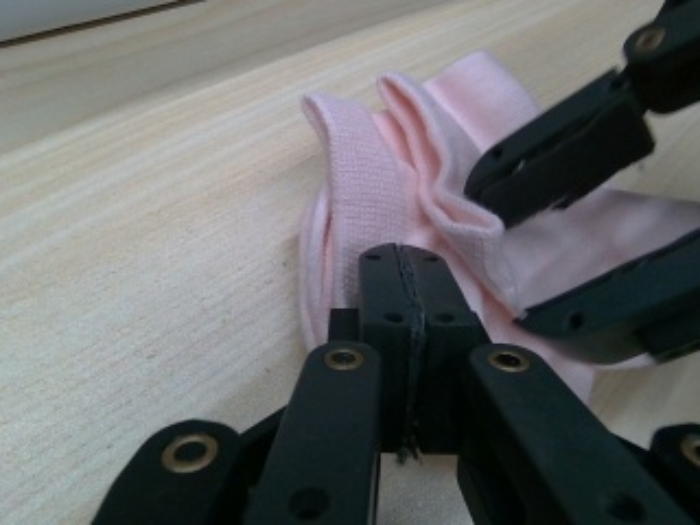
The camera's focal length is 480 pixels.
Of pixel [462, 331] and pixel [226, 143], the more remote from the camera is pixel [226, 143].
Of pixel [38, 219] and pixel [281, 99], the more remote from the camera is pixel [281, 99].
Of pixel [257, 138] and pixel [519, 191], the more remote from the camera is pixel [257, 138].
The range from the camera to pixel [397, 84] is 117 millimeters.
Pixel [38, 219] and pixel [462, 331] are 110 millimeters apart.
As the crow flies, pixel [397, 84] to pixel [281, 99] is 55 millimeters.
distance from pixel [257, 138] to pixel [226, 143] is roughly 9 millimeters
